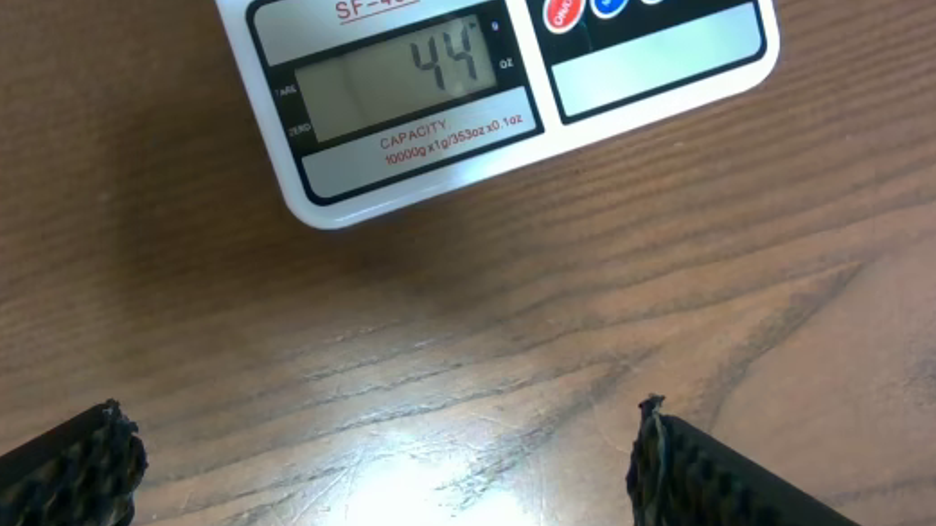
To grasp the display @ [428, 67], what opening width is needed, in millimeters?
Roughly 19 millimeters.
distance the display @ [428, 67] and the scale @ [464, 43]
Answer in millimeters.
About 12 millimeters.
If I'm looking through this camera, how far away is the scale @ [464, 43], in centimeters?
That's 15.5 centimeters.
